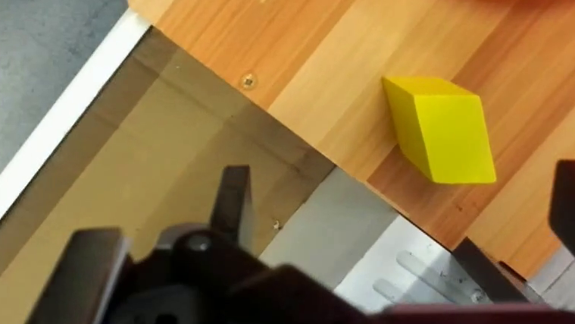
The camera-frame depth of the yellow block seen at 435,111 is 23.5 centimetres.
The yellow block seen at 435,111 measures 4.2 centimetres across.
